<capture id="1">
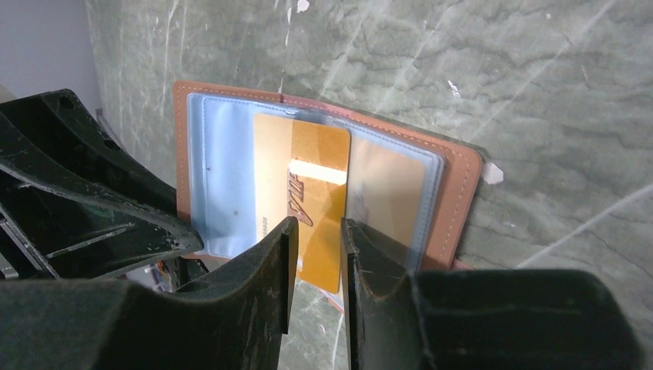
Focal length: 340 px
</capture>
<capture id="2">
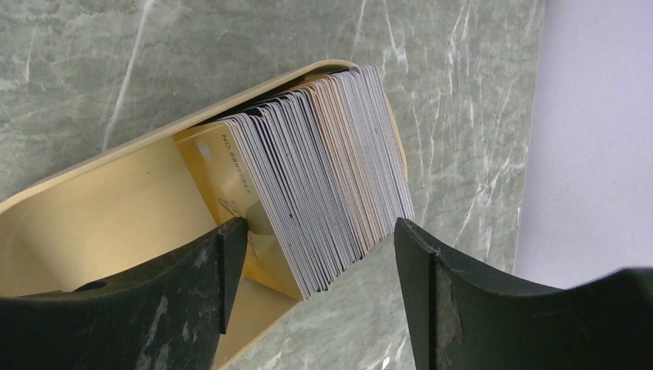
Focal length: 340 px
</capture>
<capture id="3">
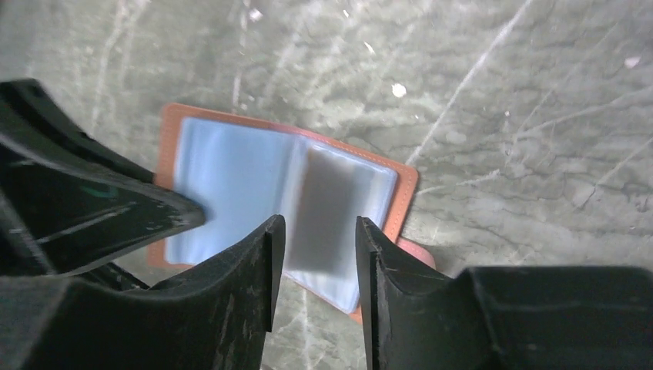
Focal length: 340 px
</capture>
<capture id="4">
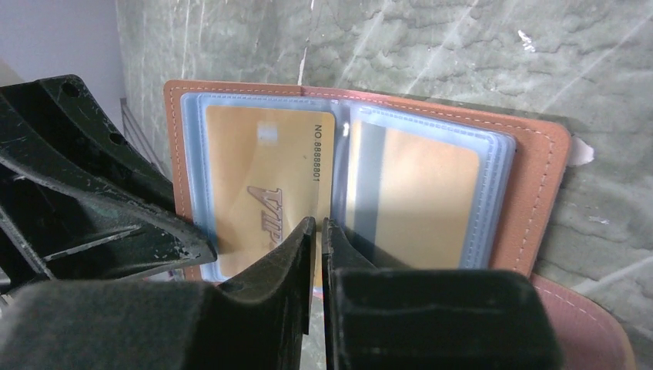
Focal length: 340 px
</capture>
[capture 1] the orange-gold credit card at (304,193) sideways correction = 0.3 inches to the left
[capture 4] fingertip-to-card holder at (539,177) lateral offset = 2.3 inches to the right
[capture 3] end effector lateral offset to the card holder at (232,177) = 2.2 inches to the left
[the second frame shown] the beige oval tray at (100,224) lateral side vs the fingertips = Left
